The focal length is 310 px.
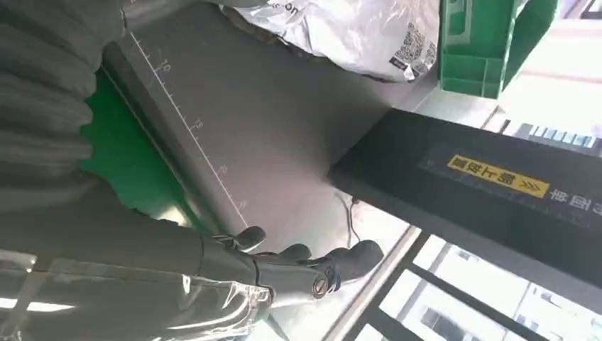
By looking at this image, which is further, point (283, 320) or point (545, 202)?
point (283, 320)

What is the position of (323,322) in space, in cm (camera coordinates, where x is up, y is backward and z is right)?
(-32.5, -66.5, 4.8)

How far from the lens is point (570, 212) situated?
0.277 m

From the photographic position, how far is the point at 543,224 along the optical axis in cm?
27.8

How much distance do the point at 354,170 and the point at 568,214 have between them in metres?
0.217

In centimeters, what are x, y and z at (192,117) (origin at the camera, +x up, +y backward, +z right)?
(4.4, -24.5, -8.7)

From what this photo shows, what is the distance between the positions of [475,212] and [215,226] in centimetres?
26.8

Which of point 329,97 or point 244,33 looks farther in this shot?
point 329,97

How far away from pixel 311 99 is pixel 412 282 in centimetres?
268.8

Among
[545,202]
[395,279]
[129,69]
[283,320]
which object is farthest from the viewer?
[395,279]

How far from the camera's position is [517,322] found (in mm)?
2107

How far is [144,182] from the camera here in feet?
1.032

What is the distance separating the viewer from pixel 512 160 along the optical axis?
0.332 metres

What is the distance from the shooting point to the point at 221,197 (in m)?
0.296

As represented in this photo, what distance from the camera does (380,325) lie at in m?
2.416

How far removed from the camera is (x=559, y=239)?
26.5cm

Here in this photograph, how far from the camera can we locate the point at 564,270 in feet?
0.819

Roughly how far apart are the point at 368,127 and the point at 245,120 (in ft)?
0.728

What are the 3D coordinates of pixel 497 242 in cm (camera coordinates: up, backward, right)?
(-6.5, -28.3, 18.3)

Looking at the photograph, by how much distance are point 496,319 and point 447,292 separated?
1.198 ft

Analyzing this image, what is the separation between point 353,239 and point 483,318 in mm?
2266

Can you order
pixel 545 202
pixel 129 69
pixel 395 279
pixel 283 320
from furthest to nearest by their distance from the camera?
1. pixel 395 279
2. pixel 283 320
3. pixel 545 202
4. pixel 129 69

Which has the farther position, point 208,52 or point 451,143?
point 451,143
